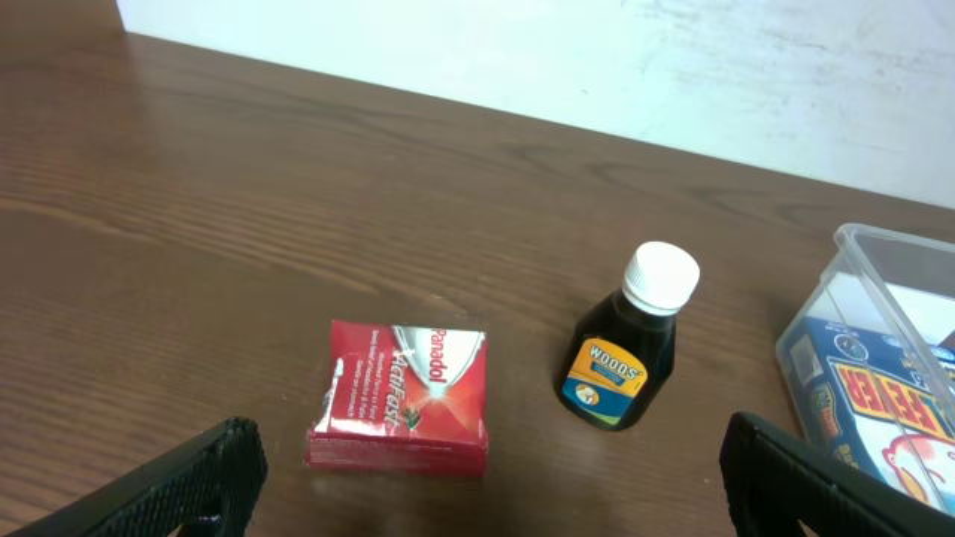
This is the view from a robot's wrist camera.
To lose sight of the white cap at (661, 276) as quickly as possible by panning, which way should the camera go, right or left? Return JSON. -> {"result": "left"}
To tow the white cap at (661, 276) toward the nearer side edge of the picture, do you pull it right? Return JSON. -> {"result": "yes"}
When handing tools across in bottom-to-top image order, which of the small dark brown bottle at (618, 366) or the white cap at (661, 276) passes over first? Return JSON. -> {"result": "the small dark brown bottle"}
